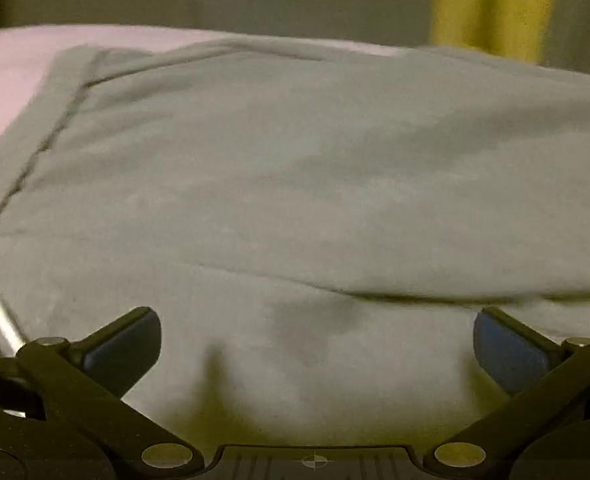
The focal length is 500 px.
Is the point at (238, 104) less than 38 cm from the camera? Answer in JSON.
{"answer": true}
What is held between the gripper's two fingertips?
Nothing, the fingertips are apart
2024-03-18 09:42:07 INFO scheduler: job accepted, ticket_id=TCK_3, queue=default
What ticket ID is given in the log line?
TCK_3
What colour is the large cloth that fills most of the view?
The large cloth is grey.
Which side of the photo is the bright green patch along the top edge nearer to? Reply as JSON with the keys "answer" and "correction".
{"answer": "right", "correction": "The bright patch along the top edge is yellow, not green."}
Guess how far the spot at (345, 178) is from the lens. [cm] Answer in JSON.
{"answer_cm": 24.0}
